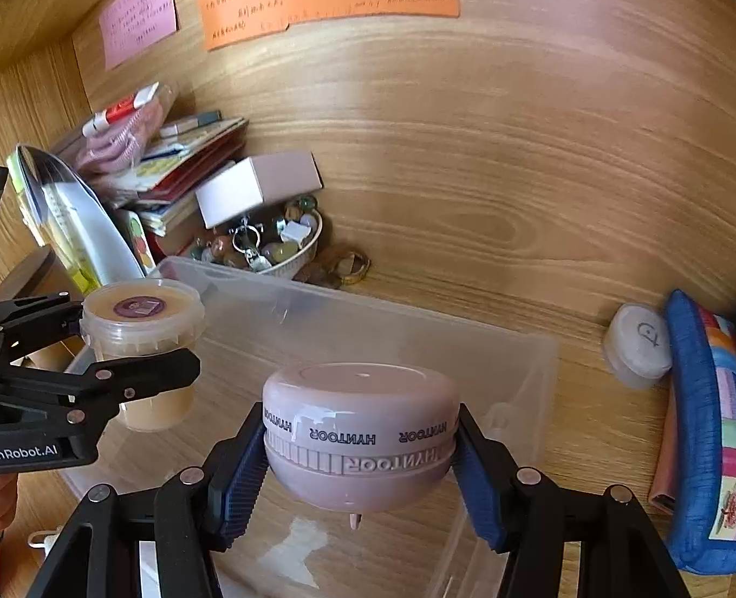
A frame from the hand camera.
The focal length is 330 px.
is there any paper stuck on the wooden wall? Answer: Yes, there are pink and orange notes with writing on the wall.
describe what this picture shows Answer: A black gripper holds a round pink object over a clear plastic bin on a wooden surface, while another gripper at the left holds a lidded tub, with books and trinkets behind.
Which is the far one, the white puck @ <637, 342> or the tub @ <141, 348>? Answer: The farther one is the white puck.
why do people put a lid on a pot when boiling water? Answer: The lid traps heat, so the water boils faster.
Judge whether the round pink case @ <360, 434> lies more than 4 centimetres away from the camera. Answer: Yes
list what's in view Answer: Robot grippers, a round pink object, a lidded tub, a clear plastic bin, a basket of trinkets, a stack of books and papers, a small box, a white round container, a blue-edged colorful item and some sticky notes.
Estimate how far from the lens the spot at <624, 227> is. Answer: I'd say 18.1 centimetres.
